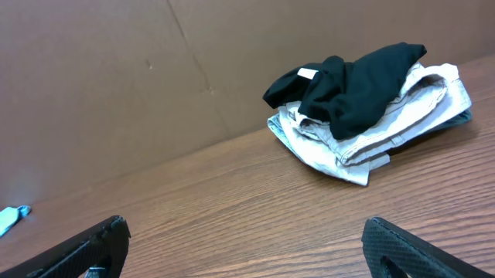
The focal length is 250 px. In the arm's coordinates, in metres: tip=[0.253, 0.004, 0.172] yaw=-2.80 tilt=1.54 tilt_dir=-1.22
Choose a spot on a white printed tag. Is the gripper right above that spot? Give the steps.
White printed tag: pixel (306, 72)
Where the gripper would land: below the picture
Offset right in the picture ≈ 0.087 m
Offset up in the picture ≈ 0.337 m
Picture right, in the arm's axes = (cos(yaw), sin(yaw)) = (cos(-2.80), sin(-2.80)) = (-0.942, -0.335)
Picture up, in the arm's axes = (-sin(yaw), cos(yaw)) = (0.335, -0.942)
Move = offset right × picture right + offset up × picture up = 0.087 × (-0.942, -0.335) + 0.337 × (0.335, -0.942) = (0.031, -0.347) m
Target = tip + move = (0.253, 0.004) + (0.031, -0.347) = (0.284, -0.343) m
Distance to move = √(0.031² + (-0.347)²) = 0.348 m
Lined up (within 0.02 m)? 0.348 ≥ 0.02, so no
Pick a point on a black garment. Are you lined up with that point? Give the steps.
Black garment: pixel (351, 89)
Where the gripper would land: below the picture
Offset right in the picture ≈ 0.136 m
Offset up in the picture ≈ 0.294 m
Picture right, in the arm's axes = (cos(yaw), sin(yaw)) = (cos(-2.80), sin(-2.80)) = (-0.942, -0.335)
Picture up, in the arm's axes = (-sin(yaw), cos(yaw)) = (0.335, -0.942)
Move = offset right × picture right + offset up × picture up = 0.136 × (-0.942, -0.335) + 0.294 × (0.335, -0.942) = (-0.030, -0.323) m
Target = tip + move = (0.253, 0.004) + (-0.030, -0.323) = (0.223, -0.319) m
Distance to move = √((-0.030)² + (-0.323)²) = 0.324 m
Lined up (within 0.02 m)? 0.324 ≥ 0.02, so no
